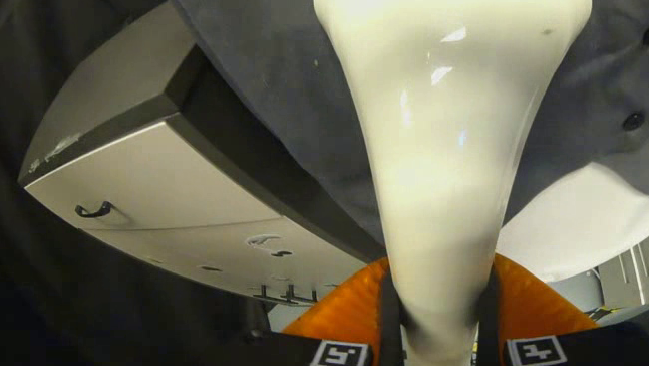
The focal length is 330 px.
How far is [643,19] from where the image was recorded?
0.080 m

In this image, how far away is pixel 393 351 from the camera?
8.2cm

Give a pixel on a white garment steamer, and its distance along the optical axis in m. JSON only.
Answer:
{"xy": [445, 82], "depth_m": 0.090}

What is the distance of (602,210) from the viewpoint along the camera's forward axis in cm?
22.5

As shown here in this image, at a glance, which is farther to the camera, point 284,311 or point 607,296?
point 284,311

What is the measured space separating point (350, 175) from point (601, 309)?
1174mm

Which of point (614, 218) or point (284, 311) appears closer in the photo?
point (614, 218)

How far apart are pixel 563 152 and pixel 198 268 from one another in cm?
64.3

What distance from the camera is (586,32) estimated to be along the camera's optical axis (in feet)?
0.330

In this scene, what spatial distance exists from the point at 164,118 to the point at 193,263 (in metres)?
0.473

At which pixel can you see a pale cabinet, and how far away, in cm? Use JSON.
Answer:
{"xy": [162, 183], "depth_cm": 25.3}

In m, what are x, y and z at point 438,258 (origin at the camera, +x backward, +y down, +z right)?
(-0.104, 0.030, 0.036)

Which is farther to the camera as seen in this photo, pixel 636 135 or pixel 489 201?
pixel 636 135

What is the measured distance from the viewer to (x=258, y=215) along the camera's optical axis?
12.18 inches

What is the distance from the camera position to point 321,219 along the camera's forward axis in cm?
33.9

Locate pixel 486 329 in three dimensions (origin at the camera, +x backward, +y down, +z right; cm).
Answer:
(-8.2, 5.3, 4.3)

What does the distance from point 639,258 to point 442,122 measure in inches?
34.00

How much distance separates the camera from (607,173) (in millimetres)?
192

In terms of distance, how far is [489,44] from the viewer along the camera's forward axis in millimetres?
82
